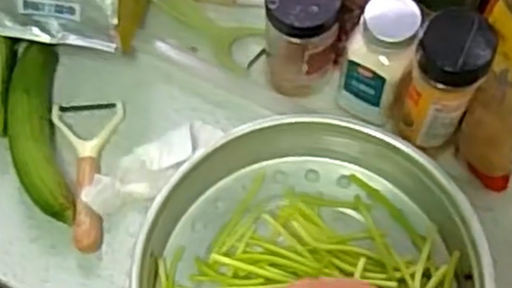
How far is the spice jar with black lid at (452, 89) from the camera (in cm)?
58.5
